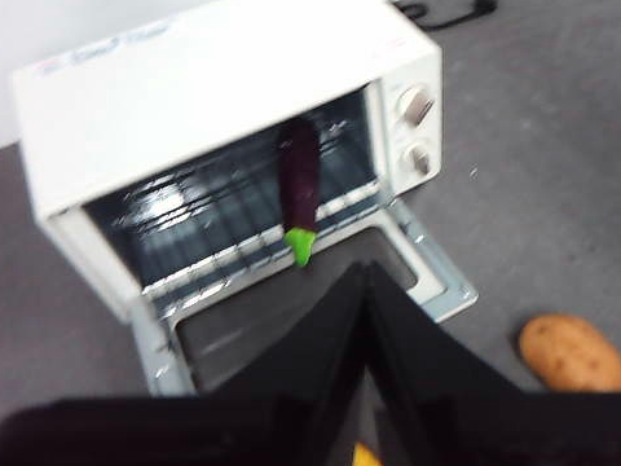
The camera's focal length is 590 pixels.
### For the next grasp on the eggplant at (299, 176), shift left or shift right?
Left

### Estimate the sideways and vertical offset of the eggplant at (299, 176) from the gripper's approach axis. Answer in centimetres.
Left by 6.4cm, then down by 14.0cm

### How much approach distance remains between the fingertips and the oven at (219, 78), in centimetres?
41.5cm

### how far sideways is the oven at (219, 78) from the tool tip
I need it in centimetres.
Left by 13.1cm

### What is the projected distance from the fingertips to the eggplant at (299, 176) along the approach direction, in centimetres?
42.1cm

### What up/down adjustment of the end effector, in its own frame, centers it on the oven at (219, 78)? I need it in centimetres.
Down by 4.3cm

